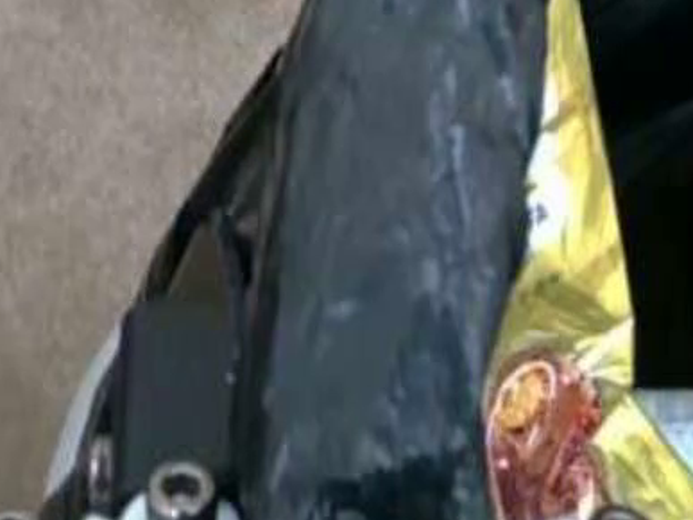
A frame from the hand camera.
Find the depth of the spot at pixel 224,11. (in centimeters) 76.0 centimeters.
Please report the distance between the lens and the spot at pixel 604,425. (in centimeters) 16.6 centimeters.
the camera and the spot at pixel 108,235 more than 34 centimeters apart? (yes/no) Yes.
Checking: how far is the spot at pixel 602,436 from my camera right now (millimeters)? 166 millimeters.
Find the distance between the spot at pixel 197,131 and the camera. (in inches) 27.3 inches.
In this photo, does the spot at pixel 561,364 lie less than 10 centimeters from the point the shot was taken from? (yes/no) No.
